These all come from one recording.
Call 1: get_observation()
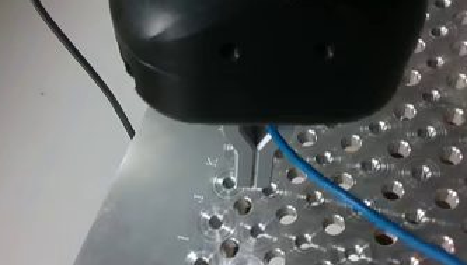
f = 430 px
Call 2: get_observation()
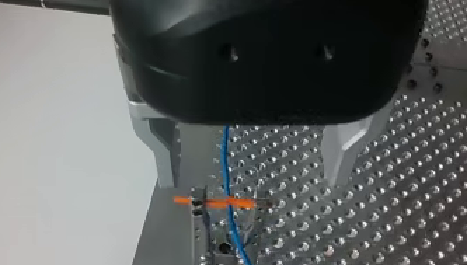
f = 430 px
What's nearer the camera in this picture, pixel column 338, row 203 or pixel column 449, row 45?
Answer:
Pixel column 338, row 203
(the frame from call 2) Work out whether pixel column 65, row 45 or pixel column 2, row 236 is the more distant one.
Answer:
Pixel column 65, row 45
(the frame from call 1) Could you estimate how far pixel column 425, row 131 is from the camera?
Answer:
0.192 meters
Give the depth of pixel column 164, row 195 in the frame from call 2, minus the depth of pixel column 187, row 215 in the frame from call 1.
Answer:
0.172 meters
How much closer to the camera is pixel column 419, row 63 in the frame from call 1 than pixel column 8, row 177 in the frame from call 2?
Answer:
0.189 meters
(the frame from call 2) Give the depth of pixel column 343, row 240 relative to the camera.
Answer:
0.352 meters
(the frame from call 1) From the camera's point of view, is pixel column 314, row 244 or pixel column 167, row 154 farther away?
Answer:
Pixel column 167, row 154
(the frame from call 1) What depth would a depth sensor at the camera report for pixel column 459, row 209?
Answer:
0.170 meters
